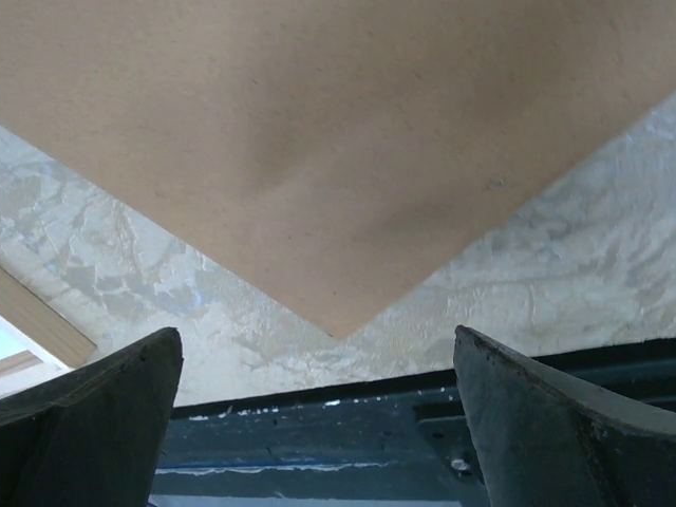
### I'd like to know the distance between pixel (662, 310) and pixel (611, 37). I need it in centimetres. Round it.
10 centimetres

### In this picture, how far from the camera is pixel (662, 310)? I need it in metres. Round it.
0.16 metres

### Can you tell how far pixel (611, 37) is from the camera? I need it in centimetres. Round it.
11 centimetres

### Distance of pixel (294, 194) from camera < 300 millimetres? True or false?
true

